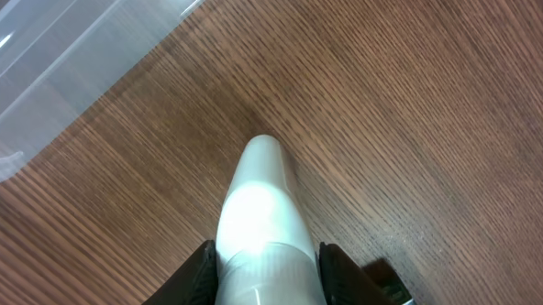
**Before grasping the container near (72,32), does the gripper need to go left?**
yes

**Which vertical way does the arm shift, in its camera's picture, to aim straight at the container near (72,32)?**
It has to go up to point at the container near (72,32).

**How far must the jaws travel forward to reach the level of the container near (72,32)? A rough figure will do.**
I'd say 10 cm.

